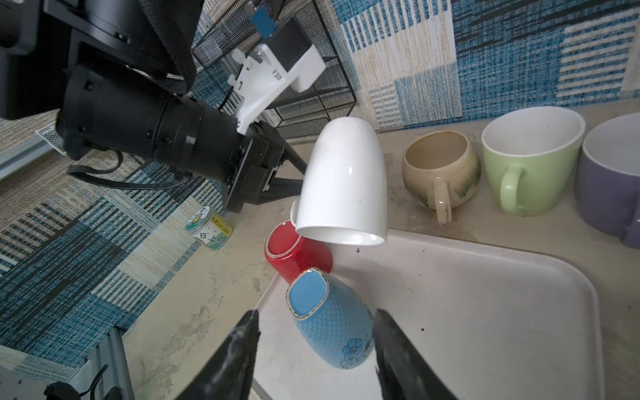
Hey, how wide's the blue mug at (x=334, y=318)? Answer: 7.2 cm
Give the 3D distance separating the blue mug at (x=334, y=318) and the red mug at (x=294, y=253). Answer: 11.6 cm
